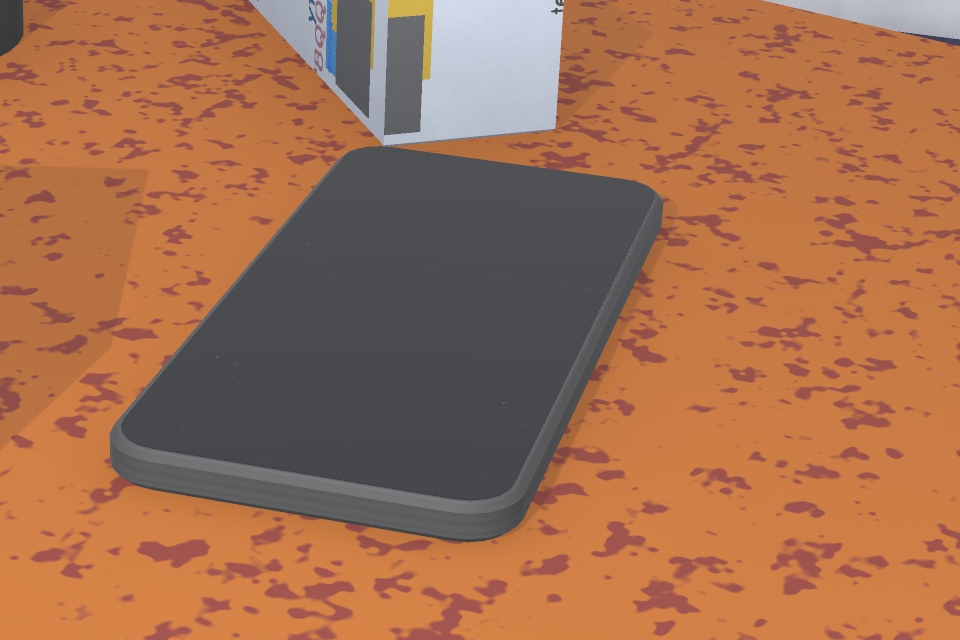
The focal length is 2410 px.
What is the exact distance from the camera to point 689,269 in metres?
0.523

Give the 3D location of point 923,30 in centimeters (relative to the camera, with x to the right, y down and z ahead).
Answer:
(58.8, -38.4, 319.4)

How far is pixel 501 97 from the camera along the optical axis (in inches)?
23.00

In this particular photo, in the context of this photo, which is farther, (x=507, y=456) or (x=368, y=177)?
(x=368, y=177)

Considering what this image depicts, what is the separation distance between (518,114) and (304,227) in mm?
94

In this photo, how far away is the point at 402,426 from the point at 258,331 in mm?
47

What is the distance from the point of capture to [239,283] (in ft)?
1.592

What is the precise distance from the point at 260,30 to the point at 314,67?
0.037 metres

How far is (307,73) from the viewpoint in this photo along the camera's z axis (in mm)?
623

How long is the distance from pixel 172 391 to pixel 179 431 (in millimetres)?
16

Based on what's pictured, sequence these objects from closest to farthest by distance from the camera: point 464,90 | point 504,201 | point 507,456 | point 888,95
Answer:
point 507,456 → point 504,201 → point 464,90 → point 888,95

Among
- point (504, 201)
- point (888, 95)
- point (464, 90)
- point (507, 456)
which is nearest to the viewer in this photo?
point (507, 456)

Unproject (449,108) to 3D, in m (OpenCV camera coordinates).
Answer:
(-0.007, -0.051, 0.580)

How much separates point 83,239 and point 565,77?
16.0 cm

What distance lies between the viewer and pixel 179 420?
16.99 inches

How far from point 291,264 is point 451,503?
10.0 centimetres

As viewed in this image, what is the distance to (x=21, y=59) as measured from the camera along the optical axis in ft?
2.042

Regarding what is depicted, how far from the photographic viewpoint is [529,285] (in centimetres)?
49.1

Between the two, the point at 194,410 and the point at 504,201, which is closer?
the point at 194,410

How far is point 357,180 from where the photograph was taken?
53.8 centimetres

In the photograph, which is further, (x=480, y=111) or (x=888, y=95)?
(x=888, y=95)

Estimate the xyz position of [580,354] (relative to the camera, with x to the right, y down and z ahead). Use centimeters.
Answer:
(1.9, 0.7, 46.4)

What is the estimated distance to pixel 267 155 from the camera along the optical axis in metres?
0.571
